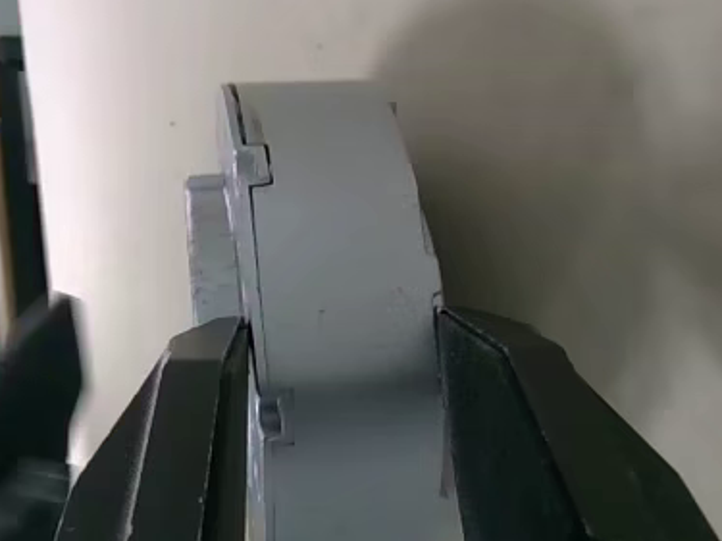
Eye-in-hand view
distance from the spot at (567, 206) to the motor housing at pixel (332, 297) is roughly 3.9 cm
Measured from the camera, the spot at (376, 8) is 14.8 cm away.
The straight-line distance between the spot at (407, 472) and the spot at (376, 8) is 8.9 cm.
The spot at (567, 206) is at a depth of 11.2 cm.
